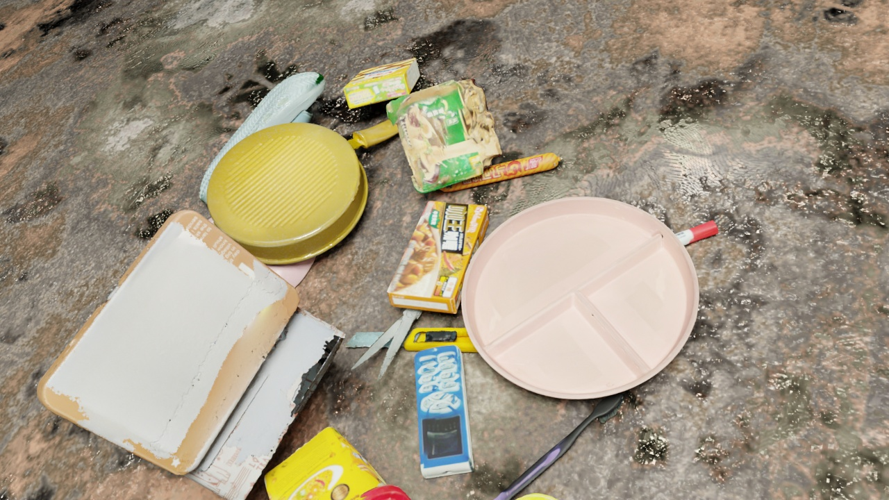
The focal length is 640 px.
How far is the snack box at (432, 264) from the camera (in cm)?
71.6
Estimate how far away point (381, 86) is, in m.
0.90
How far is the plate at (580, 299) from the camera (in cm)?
63.9
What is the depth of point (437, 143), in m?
0.74
